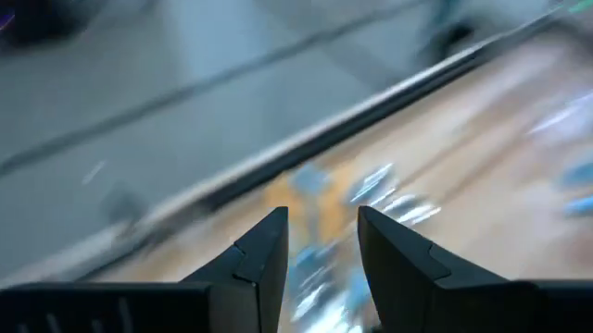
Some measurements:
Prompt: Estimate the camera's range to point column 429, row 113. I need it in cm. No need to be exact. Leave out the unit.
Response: 45

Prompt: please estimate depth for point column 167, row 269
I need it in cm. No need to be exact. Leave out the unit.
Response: 31

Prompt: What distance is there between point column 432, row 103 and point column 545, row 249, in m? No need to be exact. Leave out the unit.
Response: 0.24

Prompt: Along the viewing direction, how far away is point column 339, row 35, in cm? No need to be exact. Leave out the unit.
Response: 215

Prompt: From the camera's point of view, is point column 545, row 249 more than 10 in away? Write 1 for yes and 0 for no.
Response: 1

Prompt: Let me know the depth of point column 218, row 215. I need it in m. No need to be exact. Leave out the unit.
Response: 0.35

